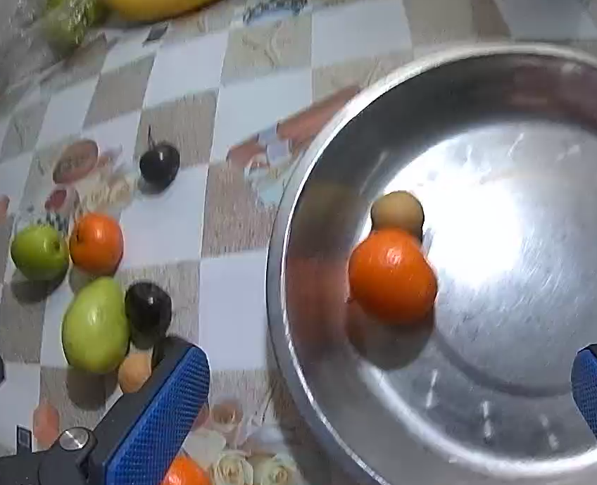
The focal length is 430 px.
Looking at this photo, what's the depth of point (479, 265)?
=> The camera is 18.9 cm from point (479, 265).
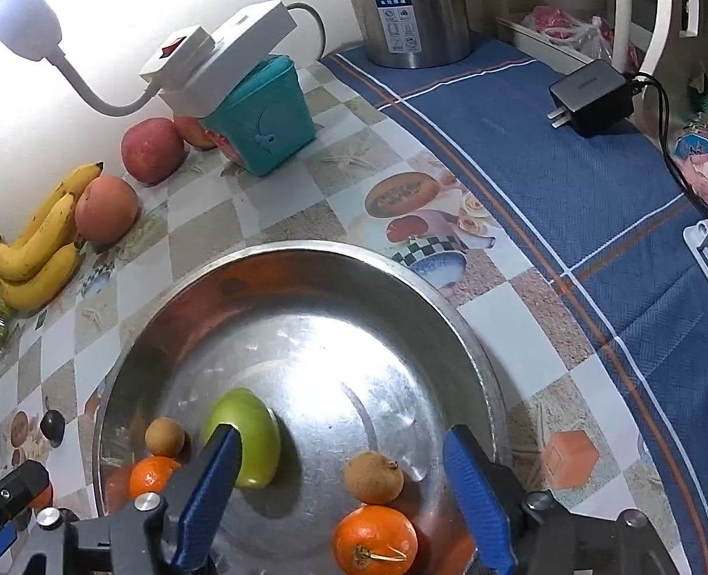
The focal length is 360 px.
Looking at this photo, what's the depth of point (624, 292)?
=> The camera is 17.2 cm from point (624, 292).
